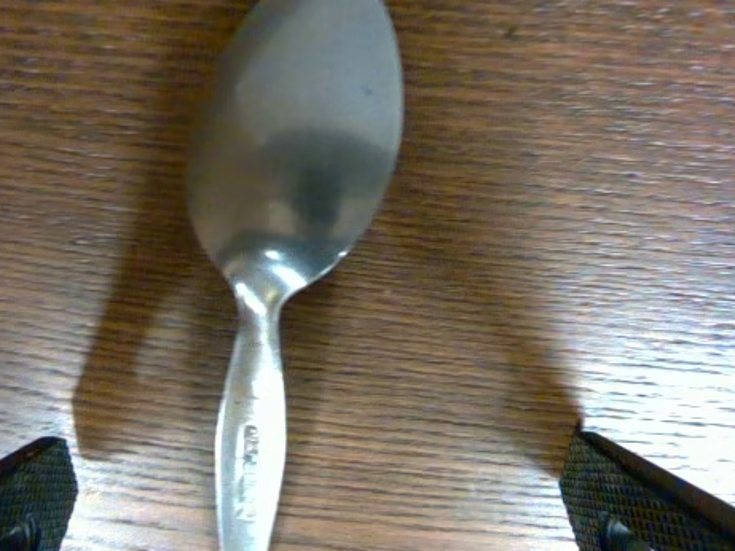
1. How far back from the lens is the surface at (169, 274)? In centimetres, please.
about 8.5 centimetres
2. From where this photo was taken, how far away is the surface at (179, 540)? In centimetres, please.
about 10.6 centimetres
3. So is the surface at (313, 499) further from the camera than 20 centimetres, would you say? Yes or no?
no
4. Compute the depth of the surface at (558, 66) in camera coordinates. In centimetres, please.
about 7.7 centimetres
5. Can you tell if the surface at (47, 129) is more than 4 centimetres away from the camera? Yes or no?
yes
6. Compare the surface at (461, 448) with the surface at (37, 510): which one is closer to the camera?
the surface at (37, 510)
